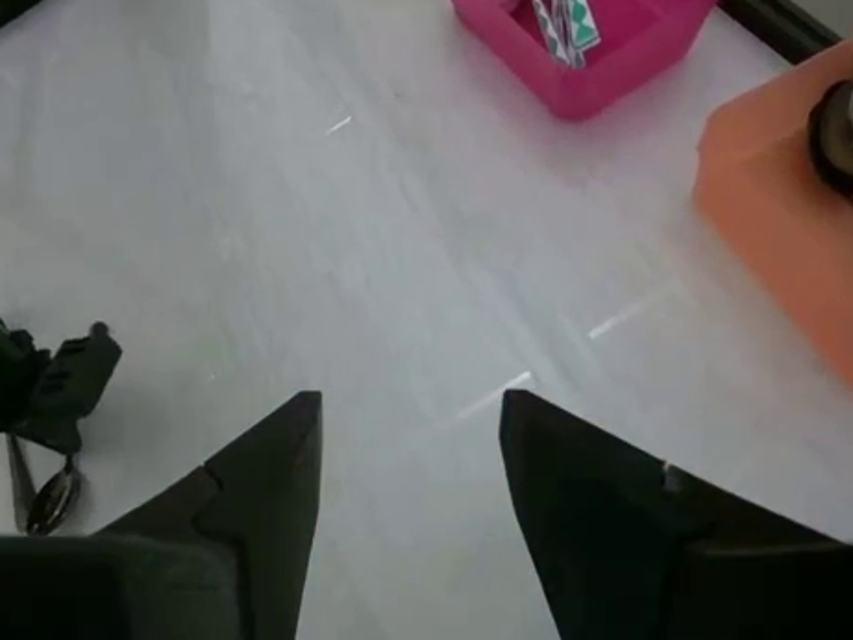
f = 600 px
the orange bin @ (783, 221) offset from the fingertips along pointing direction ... 241 mm
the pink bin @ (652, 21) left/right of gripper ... right
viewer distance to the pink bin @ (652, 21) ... 405 mm
